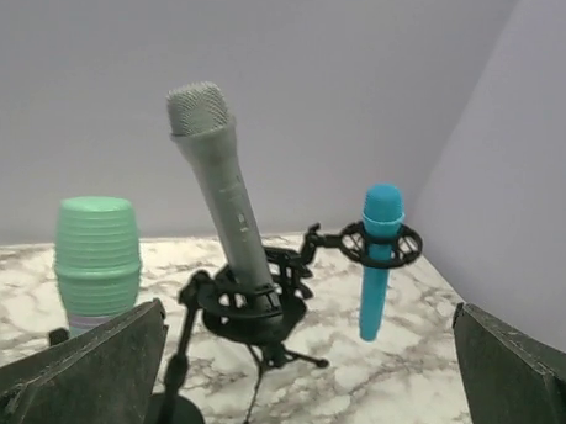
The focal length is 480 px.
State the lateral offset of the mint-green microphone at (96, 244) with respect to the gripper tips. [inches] Left by 4.6 inches
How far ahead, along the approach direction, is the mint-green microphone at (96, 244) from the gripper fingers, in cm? Approximately 8.6 centimetres
